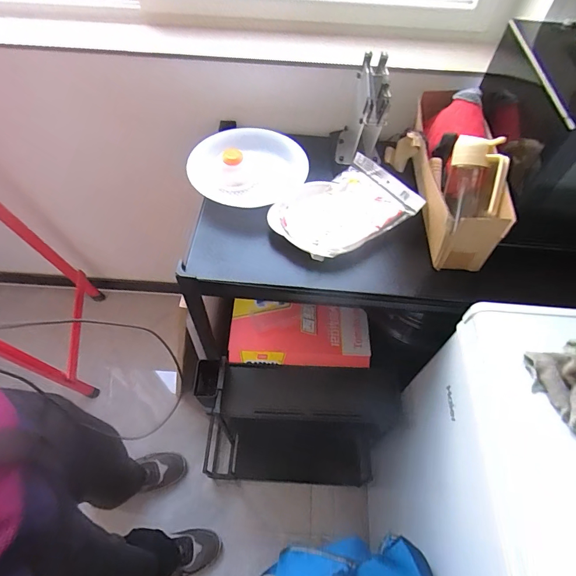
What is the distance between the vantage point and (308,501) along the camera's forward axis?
1171 mm

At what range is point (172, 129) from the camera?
3.136 feet

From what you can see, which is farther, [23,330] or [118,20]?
[23,330]

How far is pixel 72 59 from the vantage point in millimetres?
819

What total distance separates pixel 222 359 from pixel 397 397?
0.40 metres

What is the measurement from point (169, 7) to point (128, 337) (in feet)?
3.57

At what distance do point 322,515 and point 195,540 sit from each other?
375 millimetres

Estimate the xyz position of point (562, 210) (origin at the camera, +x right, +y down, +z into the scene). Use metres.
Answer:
(0.552, -0.156, 0.755)

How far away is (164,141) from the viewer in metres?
0.99

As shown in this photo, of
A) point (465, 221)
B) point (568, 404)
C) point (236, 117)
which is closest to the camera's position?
point (568, 404)

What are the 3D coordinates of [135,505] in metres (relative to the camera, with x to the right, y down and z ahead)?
(-0.456, 0.652, 1.125)

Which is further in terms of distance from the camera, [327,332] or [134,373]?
[134,373]

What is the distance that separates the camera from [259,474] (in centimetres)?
115.1

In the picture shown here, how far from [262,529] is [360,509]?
0.30 metres

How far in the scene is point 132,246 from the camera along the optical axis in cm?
135.6

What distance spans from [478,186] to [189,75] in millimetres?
643

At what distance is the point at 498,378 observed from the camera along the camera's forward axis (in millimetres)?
581

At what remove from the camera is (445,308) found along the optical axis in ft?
2.25

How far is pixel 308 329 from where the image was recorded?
3.159 feet

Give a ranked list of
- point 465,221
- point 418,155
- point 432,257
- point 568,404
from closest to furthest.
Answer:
point 568,404, point 465,221, point 432,257, point 418,155

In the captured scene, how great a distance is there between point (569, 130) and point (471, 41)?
50.4cm

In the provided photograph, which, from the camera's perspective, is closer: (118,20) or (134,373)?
(118,20)

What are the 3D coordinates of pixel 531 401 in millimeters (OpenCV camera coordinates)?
(353, 164, 544)
